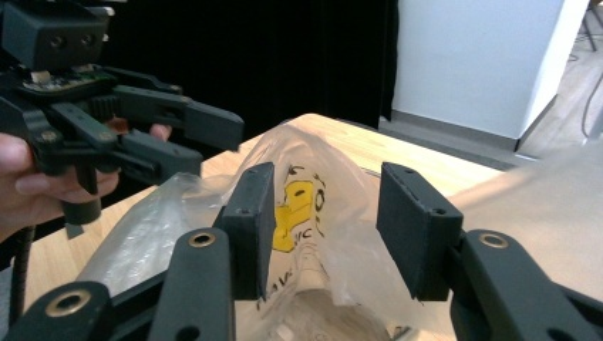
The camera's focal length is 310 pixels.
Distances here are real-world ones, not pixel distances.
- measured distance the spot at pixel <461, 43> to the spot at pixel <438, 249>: 179.6 cm
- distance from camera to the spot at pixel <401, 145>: 57.7 cm
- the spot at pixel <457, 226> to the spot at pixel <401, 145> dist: 53.1 cm
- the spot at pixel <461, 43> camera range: 155.1 cm
